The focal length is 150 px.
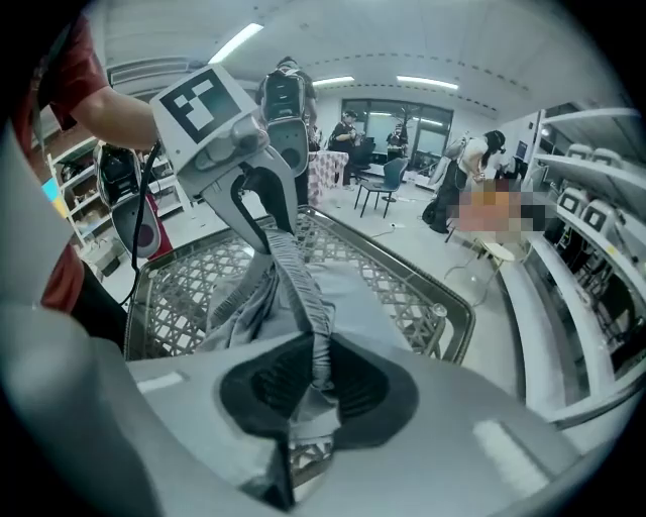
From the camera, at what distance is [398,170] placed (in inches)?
66.09

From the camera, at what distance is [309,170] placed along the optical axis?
124.4cm

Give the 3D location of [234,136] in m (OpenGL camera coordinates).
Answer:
(-0.083, 0.114, -0.107)

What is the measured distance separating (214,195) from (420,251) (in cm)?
175.4

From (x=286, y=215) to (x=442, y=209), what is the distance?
2.447 metres

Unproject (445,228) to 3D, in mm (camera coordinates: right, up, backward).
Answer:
(1796, 447, -1869)

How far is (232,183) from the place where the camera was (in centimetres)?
12.7

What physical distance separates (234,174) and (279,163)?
0.052m

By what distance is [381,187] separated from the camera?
5.797 feet

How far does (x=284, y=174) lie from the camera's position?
159mm

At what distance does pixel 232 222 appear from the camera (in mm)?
134

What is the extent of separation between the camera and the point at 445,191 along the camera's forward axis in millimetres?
1643

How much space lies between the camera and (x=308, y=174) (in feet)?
4.110

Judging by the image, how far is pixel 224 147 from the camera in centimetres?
10.8

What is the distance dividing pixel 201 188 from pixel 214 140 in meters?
0.047

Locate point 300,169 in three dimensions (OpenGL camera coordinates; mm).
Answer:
(-172, 657, -1009)
